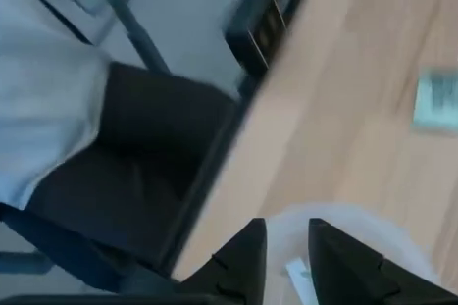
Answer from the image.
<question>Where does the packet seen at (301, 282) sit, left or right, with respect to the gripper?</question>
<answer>right</answer>
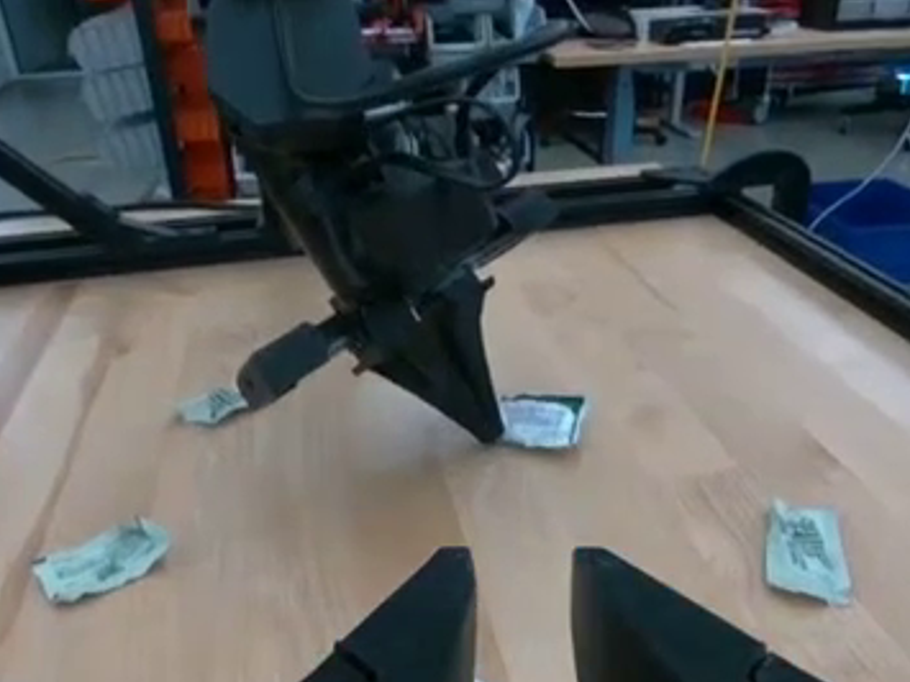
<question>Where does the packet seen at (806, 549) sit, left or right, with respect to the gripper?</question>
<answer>right</answer>
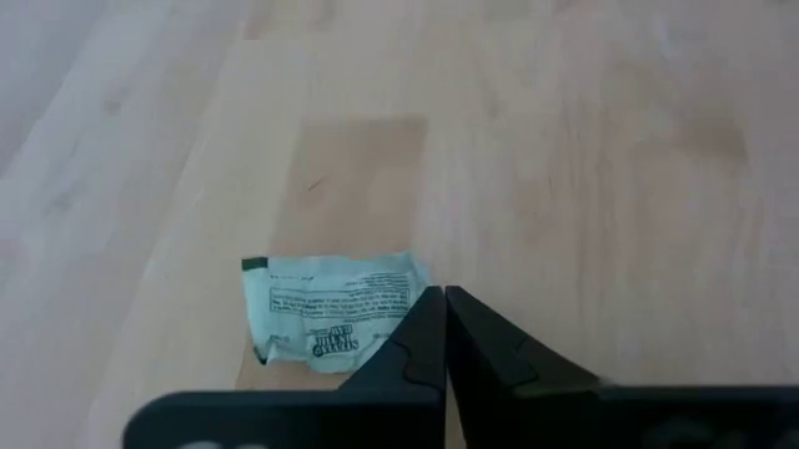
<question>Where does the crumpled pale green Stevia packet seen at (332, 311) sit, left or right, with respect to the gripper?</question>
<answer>left</answer>
